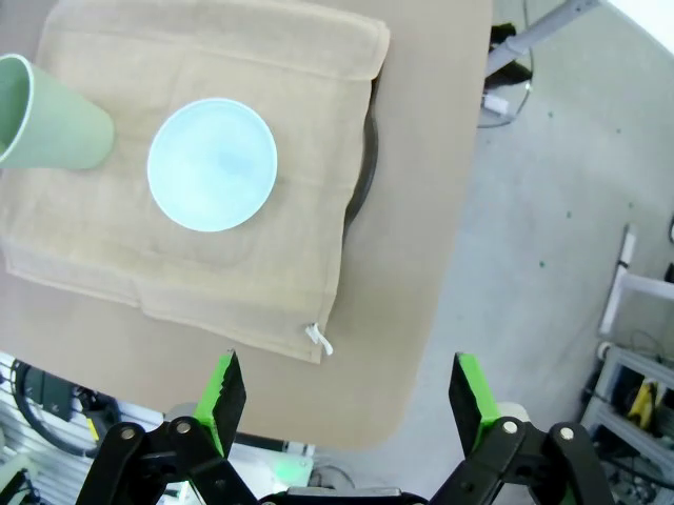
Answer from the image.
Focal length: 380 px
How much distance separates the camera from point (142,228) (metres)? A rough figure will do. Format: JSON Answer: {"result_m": 0.35}
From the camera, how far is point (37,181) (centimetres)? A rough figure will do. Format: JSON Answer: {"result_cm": 33}
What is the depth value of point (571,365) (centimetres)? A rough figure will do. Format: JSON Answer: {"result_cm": 146}
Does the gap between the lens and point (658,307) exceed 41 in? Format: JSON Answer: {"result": true}
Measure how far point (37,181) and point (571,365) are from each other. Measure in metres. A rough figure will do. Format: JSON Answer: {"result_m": 1.87}
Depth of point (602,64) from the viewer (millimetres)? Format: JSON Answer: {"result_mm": 1297}
